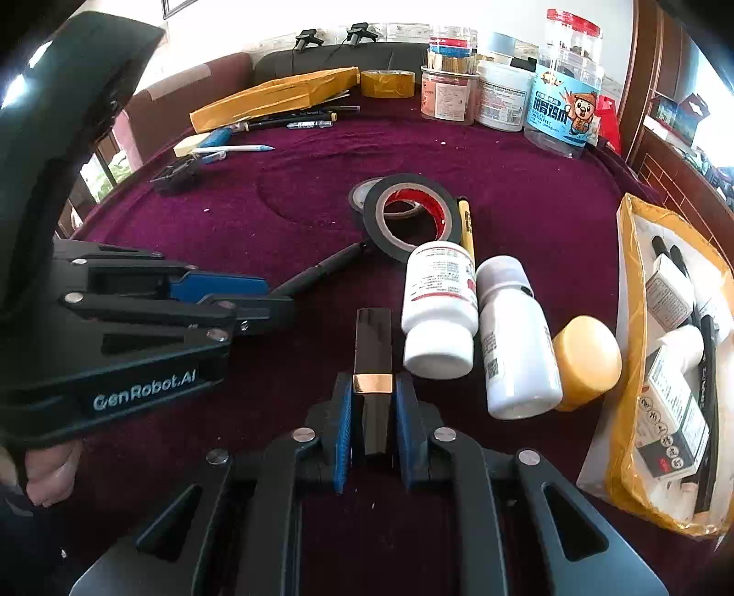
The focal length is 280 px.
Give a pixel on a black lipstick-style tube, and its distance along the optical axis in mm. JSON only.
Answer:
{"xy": [373, 349], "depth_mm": 122}

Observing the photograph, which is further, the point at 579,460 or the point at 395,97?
the point at 395,97

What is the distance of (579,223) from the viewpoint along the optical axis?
19.9cm

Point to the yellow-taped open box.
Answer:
[628, 321]

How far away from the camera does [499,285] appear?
127 millimetres

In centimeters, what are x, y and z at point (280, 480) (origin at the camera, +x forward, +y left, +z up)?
(5.8, 2.2, -4.2)

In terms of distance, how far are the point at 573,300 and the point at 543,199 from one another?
0.124m

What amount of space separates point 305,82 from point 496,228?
1.034 ft

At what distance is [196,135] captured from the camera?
1.114ft

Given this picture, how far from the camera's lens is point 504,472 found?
64mm

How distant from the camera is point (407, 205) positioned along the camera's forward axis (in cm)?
19.0

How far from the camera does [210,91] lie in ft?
3.277

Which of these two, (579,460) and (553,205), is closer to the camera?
(579,460)

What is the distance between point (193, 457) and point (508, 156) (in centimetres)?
39.4

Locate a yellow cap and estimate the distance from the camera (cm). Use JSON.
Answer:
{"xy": [587, 362], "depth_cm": 9.7}

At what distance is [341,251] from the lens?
0.559 ft

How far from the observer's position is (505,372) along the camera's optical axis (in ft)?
0.328

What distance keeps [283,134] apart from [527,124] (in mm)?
354

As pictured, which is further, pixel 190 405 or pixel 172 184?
pixel 172 184

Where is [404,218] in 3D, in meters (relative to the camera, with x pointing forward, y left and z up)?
(0.171, -0.022, 0.058)
